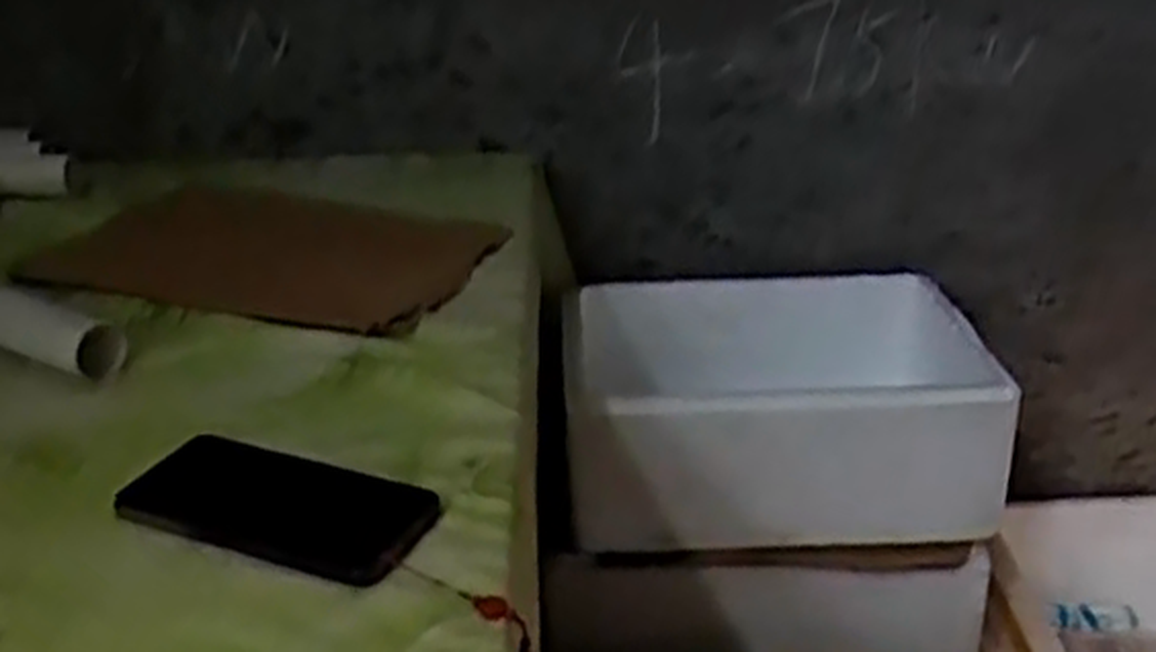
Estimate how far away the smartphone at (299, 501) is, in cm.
65.3
